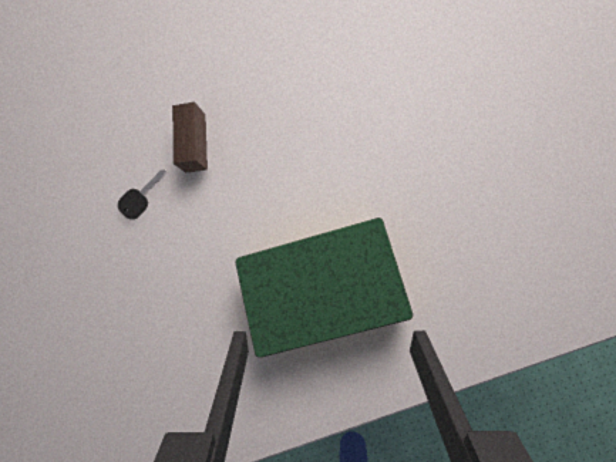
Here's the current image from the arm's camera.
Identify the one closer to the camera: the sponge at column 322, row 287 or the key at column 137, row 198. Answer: sponge
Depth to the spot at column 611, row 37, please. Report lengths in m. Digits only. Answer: 0.253
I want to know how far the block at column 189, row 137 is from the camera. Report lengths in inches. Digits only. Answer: 10.4
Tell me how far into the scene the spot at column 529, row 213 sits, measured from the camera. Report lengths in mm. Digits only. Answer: 236
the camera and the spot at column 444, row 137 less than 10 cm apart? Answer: Nope.
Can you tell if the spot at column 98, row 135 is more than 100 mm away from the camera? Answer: Yep.
